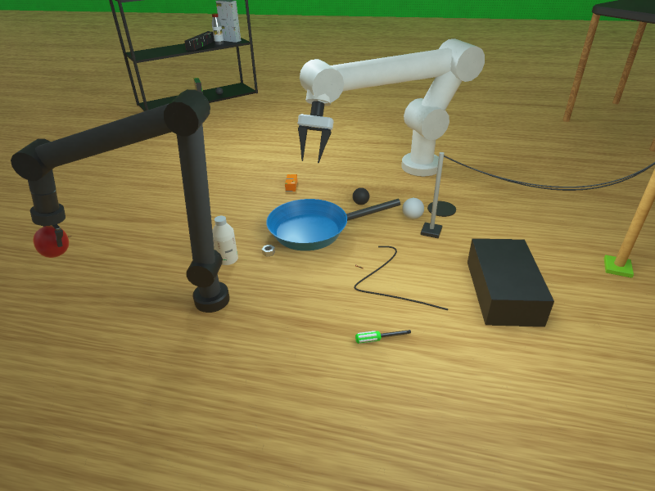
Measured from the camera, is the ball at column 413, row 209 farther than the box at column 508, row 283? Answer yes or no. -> Yes
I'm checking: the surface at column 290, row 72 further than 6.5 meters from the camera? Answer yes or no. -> No
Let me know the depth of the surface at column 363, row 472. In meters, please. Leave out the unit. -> 0.81
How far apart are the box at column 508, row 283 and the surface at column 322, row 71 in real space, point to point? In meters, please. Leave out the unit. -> 0.85
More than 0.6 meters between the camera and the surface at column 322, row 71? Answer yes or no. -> Yes
